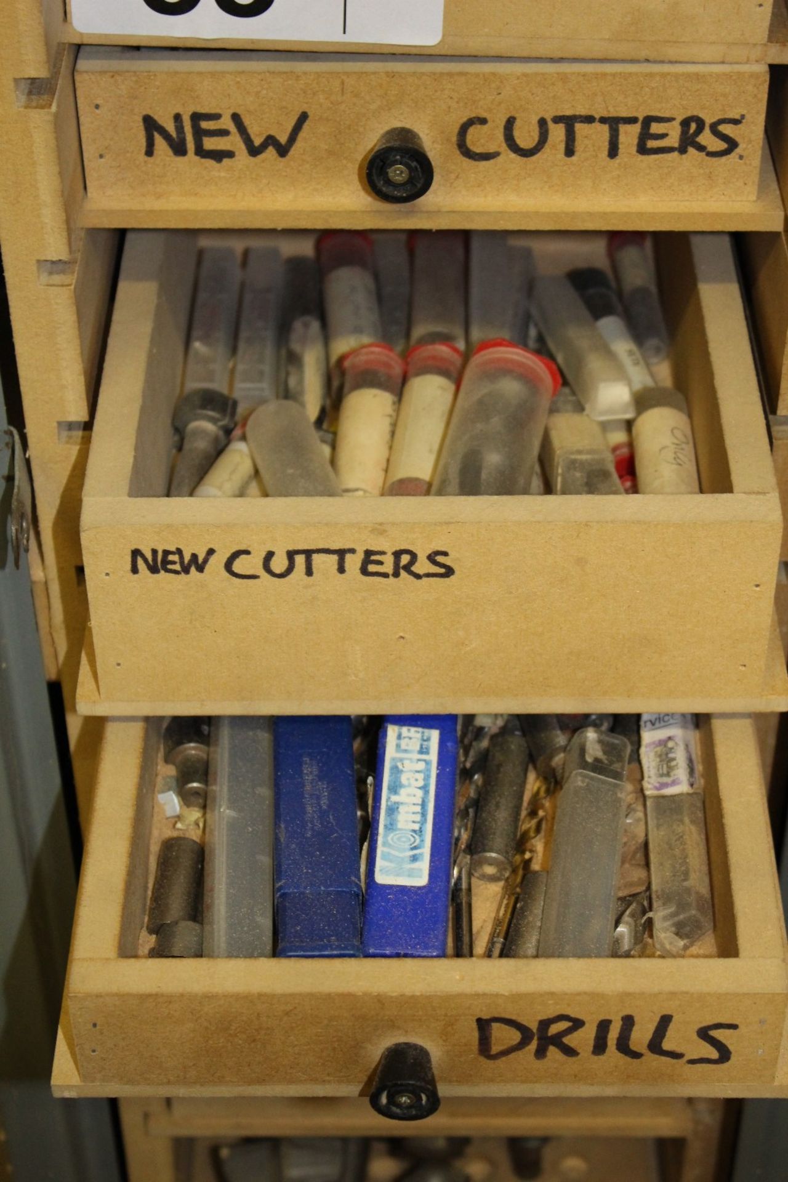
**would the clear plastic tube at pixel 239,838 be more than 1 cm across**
yes

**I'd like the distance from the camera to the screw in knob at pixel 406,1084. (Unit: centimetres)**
66.2 cm

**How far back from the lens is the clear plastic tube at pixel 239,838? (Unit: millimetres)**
734 mm

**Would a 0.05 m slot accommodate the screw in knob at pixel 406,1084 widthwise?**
yes

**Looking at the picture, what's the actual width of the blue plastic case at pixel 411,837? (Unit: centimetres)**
2.6 cm

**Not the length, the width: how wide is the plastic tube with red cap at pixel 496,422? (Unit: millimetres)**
31 mm

